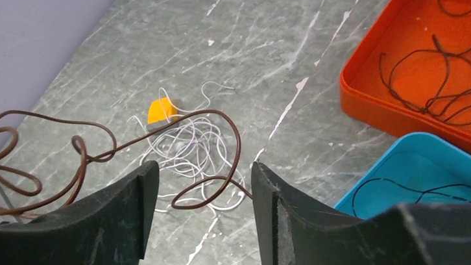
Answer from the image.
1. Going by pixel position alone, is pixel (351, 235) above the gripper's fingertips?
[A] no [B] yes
[A]
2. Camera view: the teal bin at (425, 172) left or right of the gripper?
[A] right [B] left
[A]
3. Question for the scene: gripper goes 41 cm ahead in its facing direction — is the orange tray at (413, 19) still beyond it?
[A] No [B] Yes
[A]
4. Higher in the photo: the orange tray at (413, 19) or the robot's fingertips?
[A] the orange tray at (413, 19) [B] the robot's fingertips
[A]
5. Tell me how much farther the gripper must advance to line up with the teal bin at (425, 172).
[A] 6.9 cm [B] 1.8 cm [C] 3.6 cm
[A]
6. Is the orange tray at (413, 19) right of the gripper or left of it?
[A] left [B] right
[B]
